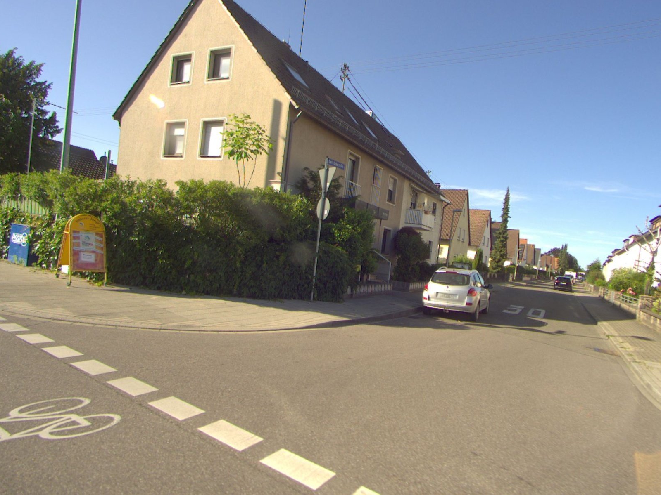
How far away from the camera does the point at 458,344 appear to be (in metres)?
8.25

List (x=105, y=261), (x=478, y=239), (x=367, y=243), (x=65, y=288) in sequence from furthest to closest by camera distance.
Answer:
(x=478, y=239) → (x=367, y=243) → (x=105, y=261) → (x=65, y=288)

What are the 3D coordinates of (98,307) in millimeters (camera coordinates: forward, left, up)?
(7424, 4106, -1035)

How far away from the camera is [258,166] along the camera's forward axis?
14443mm

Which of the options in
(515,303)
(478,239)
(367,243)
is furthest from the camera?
(478,239)

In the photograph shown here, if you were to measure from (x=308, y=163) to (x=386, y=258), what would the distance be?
5.99 m

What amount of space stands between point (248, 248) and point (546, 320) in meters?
11.2

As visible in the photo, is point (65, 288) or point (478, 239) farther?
point (478, 239)

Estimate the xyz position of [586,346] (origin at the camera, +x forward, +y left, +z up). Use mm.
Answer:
(10049, -6533, -2433)

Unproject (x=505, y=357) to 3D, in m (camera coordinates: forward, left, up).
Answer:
(7.51, -3.31, -2.00)

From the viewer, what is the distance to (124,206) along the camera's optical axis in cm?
973

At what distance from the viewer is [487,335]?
9747mm

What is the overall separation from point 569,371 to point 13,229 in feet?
44.9

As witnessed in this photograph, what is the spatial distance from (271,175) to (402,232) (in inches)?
418

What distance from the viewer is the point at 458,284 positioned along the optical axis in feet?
38.1

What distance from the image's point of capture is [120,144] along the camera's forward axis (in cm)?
1832

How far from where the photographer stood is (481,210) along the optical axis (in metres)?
61.3

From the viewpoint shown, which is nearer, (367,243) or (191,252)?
(191,252)

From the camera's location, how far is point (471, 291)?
11.8 meters

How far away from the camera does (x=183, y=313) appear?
311 inches

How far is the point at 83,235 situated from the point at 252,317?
4.11 meters

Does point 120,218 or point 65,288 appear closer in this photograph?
point 65,288

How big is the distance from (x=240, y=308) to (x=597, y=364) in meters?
7.53
